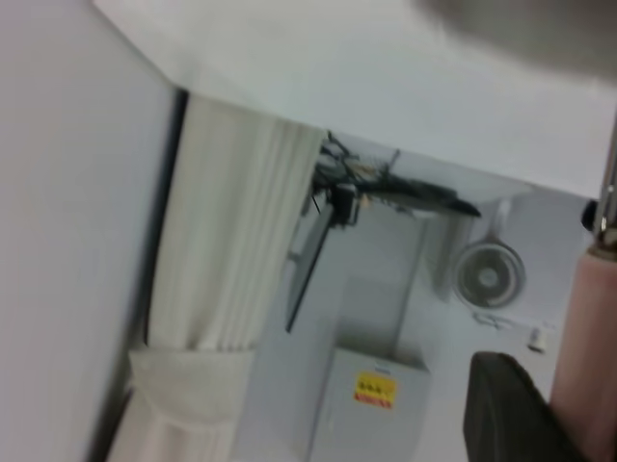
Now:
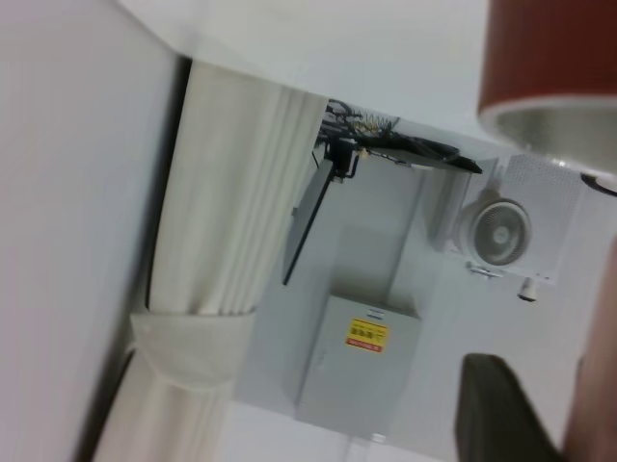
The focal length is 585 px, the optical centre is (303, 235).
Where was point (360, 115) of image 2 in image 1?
[357, 157]
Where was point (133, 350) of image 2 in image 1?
[132, 389]
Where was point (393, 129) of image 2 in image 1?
[391, 171]
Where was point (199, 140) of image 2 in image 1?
[196, 172]
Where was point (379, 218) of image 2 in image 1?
[382, 268]
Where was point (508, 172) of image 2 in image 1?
[510, 217]
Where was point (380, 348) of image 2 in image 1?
[389, 404]
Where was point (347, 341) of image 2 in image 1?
[355, 396]
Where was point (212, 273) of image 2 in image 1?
[211, 307]
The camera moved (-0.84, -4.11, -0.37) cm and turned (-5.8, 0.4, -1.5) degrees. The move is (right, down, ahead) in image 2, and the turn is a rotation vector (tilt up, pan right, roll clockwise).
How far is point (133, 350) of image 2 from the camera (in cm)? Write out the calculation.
In image 1: (132, 389)
Lens distortion: small
Corrected for the turn = (132, 389) rotated by (5.8, -0.4, 1.5) degrees = (128, 323)
Parallax in y = 323 - 350 = -27 px
Pixels from centre = 323 - 235 = 88 px
Depth = (focal length × move down - pixels from centre × move ahead) / parallax = (585 × (-4.11) - 88 × (-0.37)) / (-27) = (-2404.35 - (-32.56)) / (-27) = -2371.79 / (-27) = 87.8 cm
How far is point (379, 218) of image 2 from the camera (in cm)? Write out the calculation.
In image 1: (382, 268)
Lens distortion: small
Corrected for the turn = (382, 268) rotated by (5.8, -0.4, 1.5) degrees = (378, 211)
Parallax in y = 211 - 218 = -7 px, too small to triangulate
Estimated depth ≈ 370.2 cm
